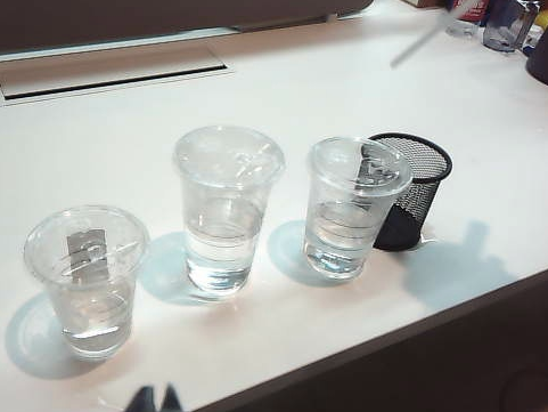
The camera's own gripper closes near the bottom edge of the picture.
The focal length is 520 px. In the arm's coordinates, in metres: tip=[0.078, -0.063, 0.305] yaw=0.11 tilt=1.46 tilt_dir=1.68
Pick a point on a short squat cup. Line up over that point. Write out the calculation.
Short squat cup: pixel (87, 281)
Where the gripper would land: below the picture
Gap right in the picture ≈ -0.078 m
Gap up in the picture ≈ 0.223 m
Picture right, in the arm's axes = (cos(yaw), sin(yaw)) = (cos(0.11), sin(0.11)) = (0.994, 0.110)
Picture up, in the arm's axes = (-sin(yaw), cos(yaw)) = (-0.110, 0.994)
Move = gap right * picture right + gap up * picture up = -0.078 * (0.994, 0.110) + 0.223 * (-0.110, 0.994) = (-0.102, 0.213) m
Target = tip + move = (0.078, -0.063) + (-0.102, 0.213) = (-0.024, 0.150) m
Length of the move = sqrt((-0.102)^2 + 0.213^2) = 0.236 m
Already lined up (within 0.02 m)? 0.236 >= 0.02, so no
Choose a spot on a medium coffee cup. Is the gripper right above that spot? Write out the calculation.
Medium coffee cup: pixel (353, 207)
Where the gripper would land: below the picture
Gap right in the picture ≈ 0.139 m
Gap up in the picture ≈ 0.316 m
Picture right, in the arm's axes = (cos(yaw), sin(yaw)) = (cos(0.11), sin(0.11)) = (0.994, 0.110)
Picture up, in the arm's axes = (-sin(yaw), cos(yaw)) = (-0.110, 0.994)
Move = gap right * picture right + gap up * picture up = 0.139 * (0.994, 0.110) + 0.316 * (-0.110, 0.994) = (0.103, 0.329) m
Target = tip + move = (0.078, -0.063) + (0.103, 0.329) = (0.181, 0.266) m
Length of the move = sqrt(0.103^2 + 0.329^2) = 0.345 m
Lined up (within 0.02 m)? 0.345 >= 0.02, so no
